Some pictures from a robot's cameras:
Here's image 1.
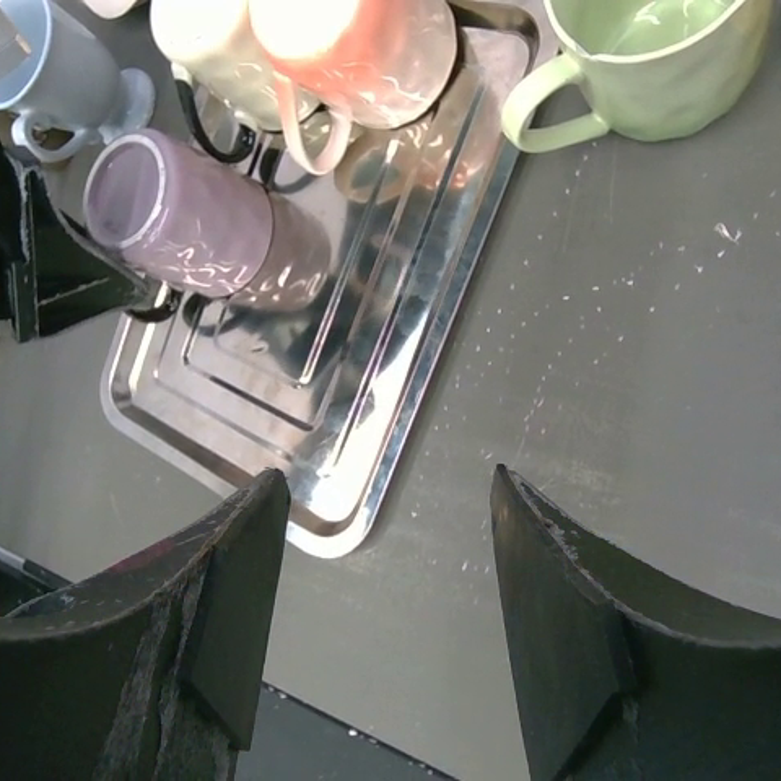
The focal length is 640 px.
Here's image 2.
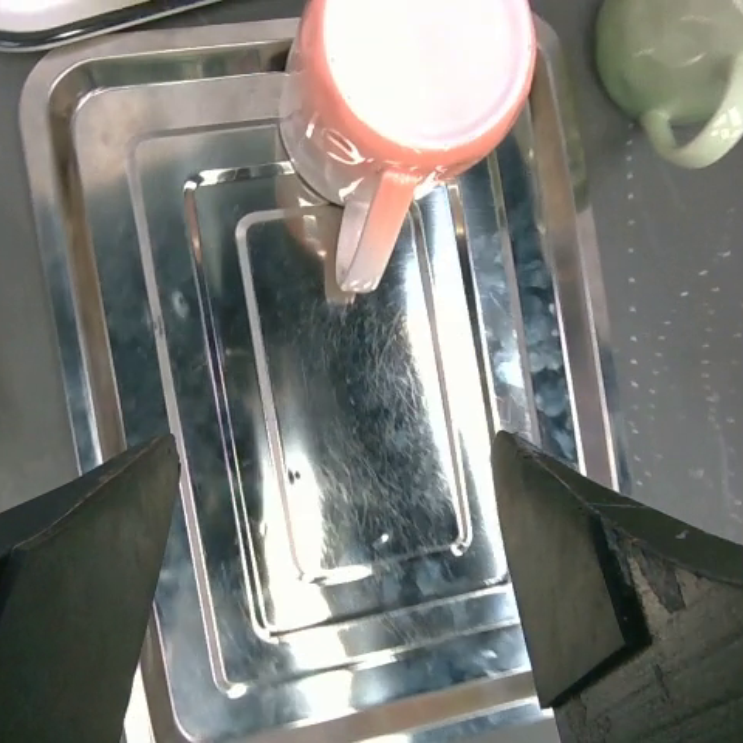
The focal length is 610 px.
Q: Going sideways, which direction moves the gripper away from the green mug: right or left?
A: Left.
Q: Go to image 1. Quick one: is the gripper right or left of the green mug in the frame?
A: Left.
